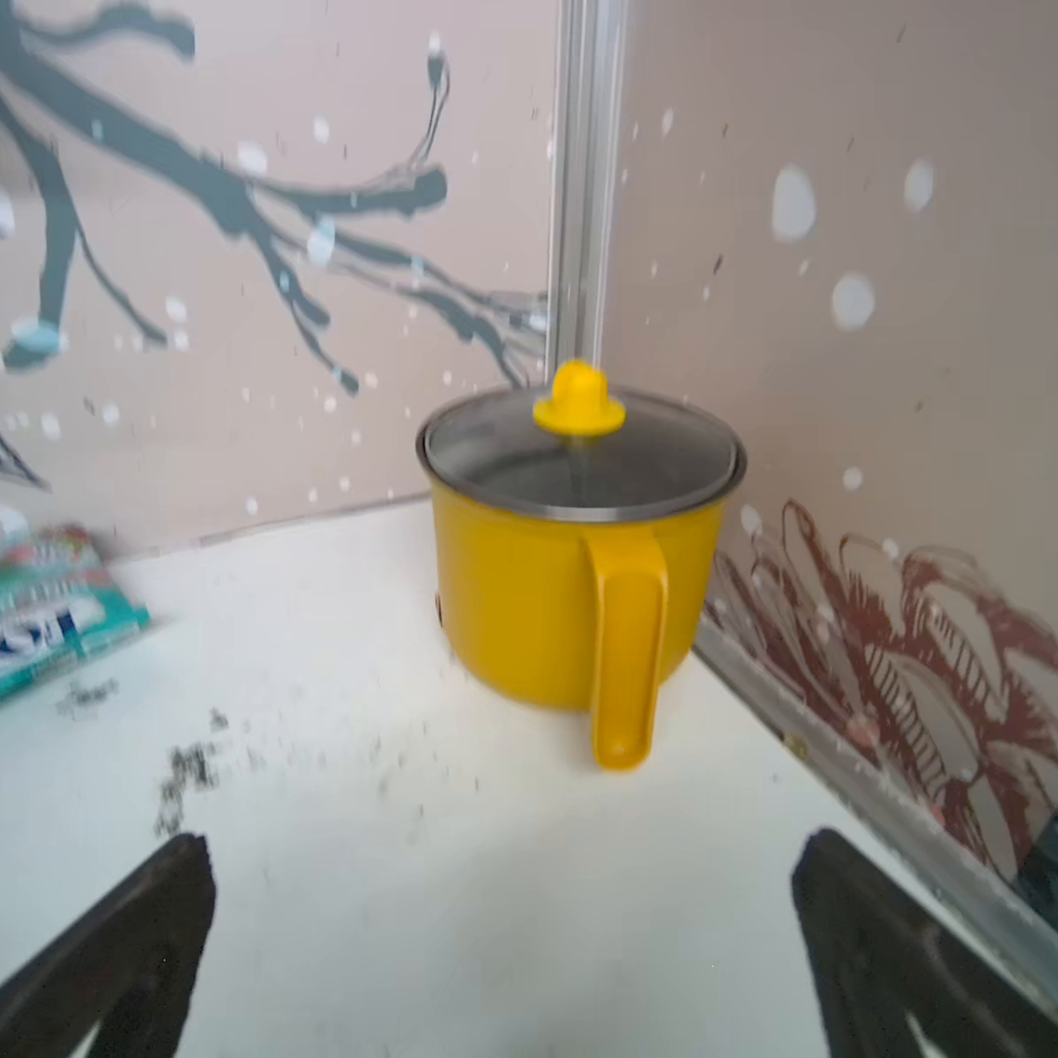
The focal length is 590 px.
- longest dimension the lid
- Probably 16.8 cm.
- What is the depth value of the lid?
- 28.7 cm, roughly.
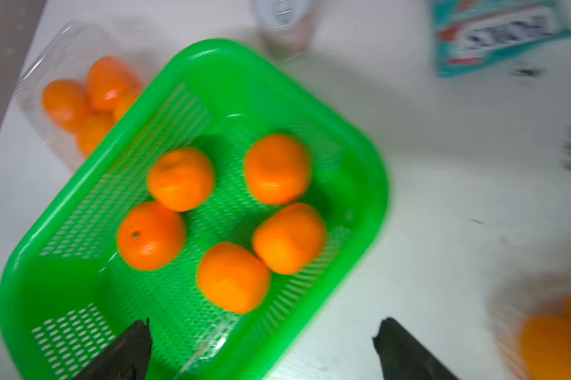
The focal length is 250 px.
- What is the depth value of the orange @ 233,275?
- 24.8 cm, roughly.
